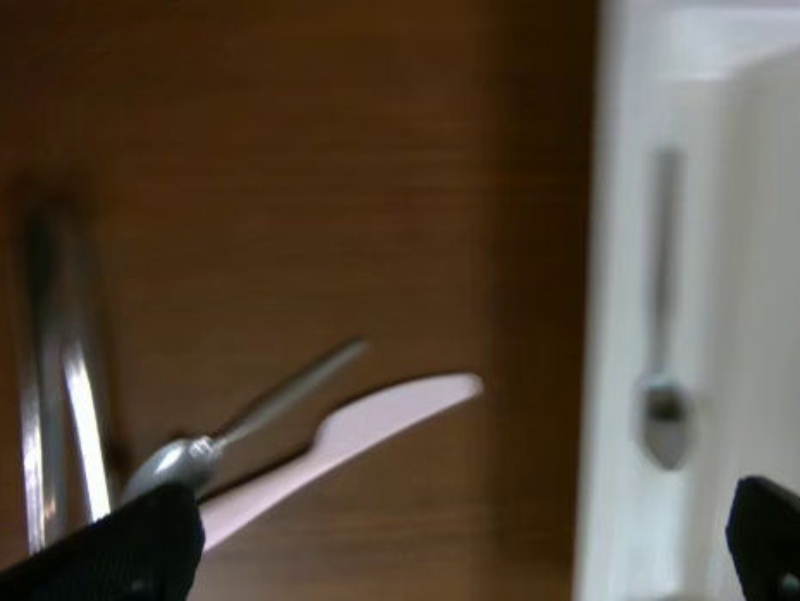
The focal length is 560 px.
1. For the white plastic knife near x=377, y=415, what's the left/right correction for the gripper, in cm?
My estimate is 4.3 cm to the left.
2. If the gripper were to line up with the small spoon near x=183, y=464, would it shift left or right?
Looks like left.
3. Quick check: fingertips to the small spoon near x=183, y=464, along the approach axis, how far, in cm?
Looks like 13.7 cm.
